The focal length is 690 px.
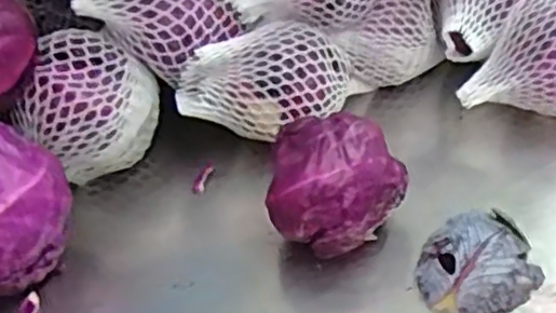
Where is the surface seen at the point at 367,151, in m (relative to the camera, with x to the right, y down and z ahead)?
(0.067, -0.004, 0.506)

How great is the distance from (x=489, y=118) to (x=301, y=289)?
0.889 feet

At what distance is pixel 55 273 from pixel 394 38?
0.373 metres

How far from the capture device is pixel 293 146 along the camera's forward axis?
53.9cm

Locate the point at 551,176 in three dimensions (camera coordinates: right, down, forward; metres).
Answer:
(0.245, 0.018, 0.588)

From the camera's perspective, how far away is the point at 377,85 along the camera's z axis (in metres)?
0.726

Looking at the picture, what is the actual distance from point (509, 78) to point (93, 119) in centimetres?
37.3

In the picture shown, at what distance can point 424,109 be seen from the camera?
715mm

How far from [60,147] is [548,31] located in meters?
0.447

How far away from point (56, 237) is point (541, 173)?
0.414 meters

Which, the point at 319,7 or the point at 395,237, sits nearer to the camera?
the point at 395,237

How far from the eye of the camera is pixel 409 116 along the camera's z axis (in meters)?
0.716

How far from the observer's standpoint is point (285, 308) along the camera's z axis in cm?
53.2

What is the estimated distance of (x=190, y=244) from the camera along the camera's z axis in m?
0.658

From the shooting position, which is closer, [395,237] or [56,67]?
[395,237]

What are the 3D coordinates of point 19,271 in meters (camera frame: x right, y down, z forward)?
(-0.192, 0.087, 0.558)

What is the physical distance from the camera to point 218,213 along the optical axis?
65.8 cm

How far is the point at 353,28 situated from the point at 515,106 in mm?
178

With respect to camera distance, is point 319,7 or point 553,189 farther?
point 319,7

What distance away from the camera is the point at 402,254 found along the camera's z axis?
0.547 m

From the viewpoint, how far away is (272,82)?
623 millimetres
